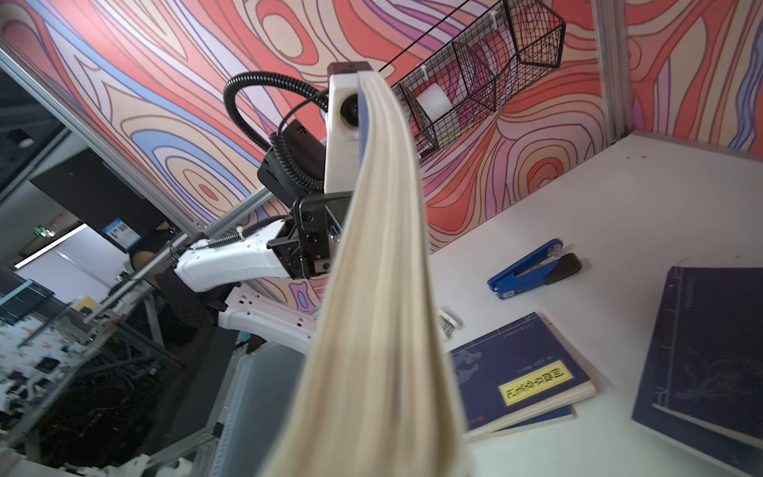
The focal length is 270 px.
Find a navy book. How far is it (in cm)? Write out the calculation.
Location: (520, 376)
Edge pixels: (461, 394), (567, 352)
Apparent size = √((567 − 461)² + (394 − 352)²) = 114 px
Physical size ≈ 17.0 cm
Depth = focal length × physical size ÷ apparent size = 270 × 17.0 ÷ 114 = 40.3 cm
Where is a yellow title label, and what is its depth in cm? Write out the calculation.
Location: (552, 375)
Edge pixels: (503, 396), (566, 368)
Apparent size = √((566 − 503)² + (396 − 368)²) = 69 px
Physical size ≈ 9.6 cm
Depth = focal length × physical size ÷ apparent size = 270 × 9.6 ÷ 69 = 37.6 cm
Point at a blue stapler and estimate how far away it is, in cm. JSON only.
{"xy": [544, 267], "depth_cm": 49.7}
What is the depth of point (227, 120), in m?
0.591
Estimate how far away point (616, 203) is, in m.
0.533
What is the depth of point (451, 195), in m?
0.735
